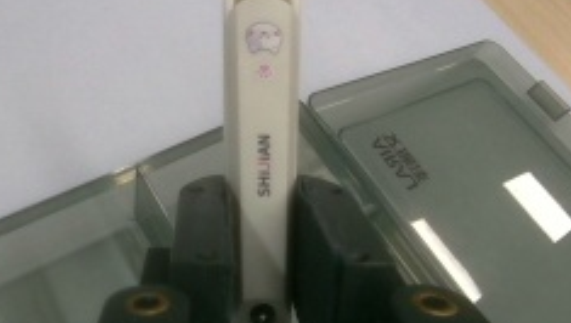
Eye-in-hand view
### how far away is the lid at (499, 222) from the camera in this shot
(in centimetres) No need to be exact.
23

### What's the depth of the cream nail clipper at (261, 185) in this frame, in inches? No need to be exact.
3

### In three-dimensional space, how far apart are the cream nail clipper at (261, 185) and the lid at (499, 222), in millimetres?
176

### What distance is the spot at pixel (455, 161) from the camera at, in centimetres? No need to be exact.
24

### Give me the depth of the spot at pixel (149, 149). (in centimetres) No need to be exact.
22

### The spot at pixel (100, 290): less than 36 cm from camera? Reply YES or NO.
YES

